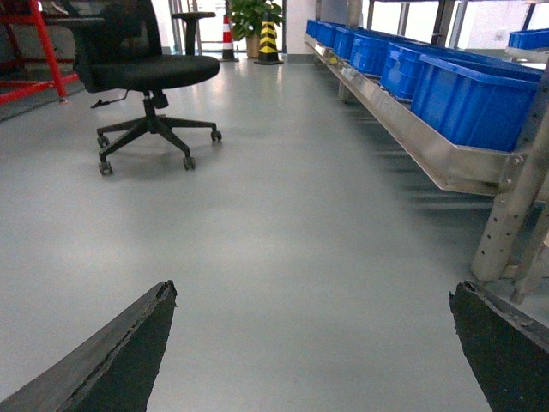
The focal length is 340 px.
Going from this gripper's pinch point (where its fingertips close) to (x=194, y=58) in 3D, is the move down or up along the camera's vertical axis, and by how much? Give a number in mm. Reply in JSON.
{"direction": "up", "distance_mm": 759}

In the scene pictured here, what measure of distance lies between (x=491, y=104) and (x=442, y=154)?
145 mm

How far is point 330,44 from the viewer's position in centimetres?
252.9

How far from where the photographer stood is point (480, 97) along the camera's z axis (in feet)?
2.48

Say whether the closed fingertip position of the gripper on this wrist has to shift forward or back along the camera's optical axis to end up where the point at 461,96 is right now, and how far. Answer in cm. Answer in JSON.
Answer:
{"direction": "forward", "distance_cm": 69.3}

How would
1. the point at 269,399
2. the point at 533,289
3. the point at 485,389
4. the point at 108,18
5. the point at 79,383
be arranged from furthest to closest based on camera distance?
the point at 108,18
the point at 533,289
the point at 269,399
the point at 485,389
the point at 79,383

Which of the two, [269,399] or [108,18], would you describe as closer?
[269,399]

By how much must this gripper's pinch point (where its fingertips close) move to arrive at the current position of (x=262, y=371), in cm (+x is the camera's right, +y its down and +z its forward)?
(-4.7, 30.3, 60.3)

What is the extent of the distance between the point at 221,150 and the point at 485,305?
1.76m

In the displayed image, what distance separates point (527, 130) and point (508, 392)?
82.6 centimetres

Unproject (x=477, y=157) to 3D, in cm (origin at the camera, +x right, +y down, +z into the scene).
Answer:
(45.1, -12.9, 78.0)

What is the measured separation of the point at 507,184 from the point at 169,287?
0.88 meters

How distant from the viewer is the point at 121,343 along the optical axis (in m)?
0.07

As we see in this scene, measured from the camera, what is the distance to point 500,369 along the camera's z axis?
0.262 feet

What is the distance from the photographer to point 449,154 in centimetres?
79.5

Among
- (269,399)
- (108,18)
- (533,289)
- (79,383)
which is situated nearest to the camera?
(79,383)

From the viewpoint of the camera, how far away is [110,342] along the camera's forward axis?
0.07 m

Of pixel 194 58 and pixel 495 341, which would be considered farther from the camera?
pixel 194 58

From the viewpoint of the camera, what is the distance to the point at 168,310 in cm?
9.8

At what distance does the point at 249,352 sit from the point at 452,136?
0.69 metres

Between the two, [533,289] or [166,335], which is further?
[533,289]

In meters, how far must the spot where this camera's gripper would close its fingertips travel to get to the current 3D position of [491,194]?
0.90

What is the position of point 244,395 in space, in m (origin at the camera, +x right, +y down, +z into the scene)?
(-0.069, 0.352, 0.660)

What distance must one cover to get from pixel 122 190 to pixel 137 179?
9.9 centimetres

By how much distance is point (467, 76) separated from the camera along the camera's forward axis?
2.508 feet

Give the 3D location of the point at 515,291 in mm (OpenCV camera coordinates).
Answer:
(598, 198, 866)

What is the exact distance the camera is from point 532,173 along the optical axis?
2.409ft
